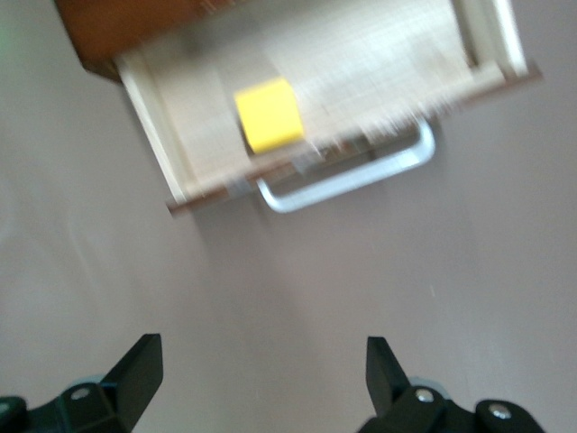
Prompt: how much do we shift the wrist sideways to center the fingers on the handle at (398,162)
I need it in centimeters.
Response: 12.2 cm to the right

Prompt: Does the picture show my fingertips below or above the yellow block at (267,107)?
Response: Below

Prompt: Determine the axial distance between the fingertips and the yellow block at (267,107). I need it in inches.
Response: Approximately 6.0 in

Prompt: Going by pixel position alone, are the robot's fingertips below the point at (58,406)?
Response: No

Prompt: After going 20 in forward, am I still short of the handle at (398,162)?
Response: No

